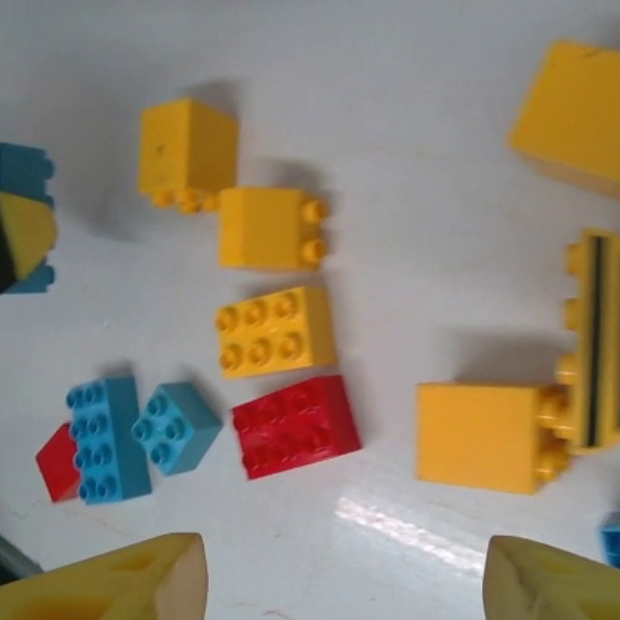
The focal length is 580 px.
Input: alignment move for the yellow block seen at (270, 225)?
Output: 3.0 cm left and 1.4 cm up to line up with the yellow block seen at (270, 225).
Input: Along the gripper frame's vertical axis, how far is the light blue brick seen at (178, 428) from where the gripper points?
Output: The up/down move of the end effector in its own frame that lines it up with the light blue brick seen at (178, 428) is 7.5 cm down.
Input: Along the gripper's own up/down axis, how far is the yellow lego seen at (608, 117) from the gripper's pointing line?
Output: Shift 6.0 cm up to line up.
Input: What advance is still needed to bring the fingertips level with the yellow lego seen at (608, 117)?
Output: About 10.1 cm along the axis.
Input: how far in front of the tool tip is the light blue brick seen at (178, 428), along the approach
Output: Something like 15.0 cm.
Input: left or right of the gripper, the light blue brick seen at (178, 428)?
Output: Left, judging by the image.
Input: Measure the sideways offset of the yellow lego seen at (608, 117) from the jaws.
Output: Something like 7.1 cm right.
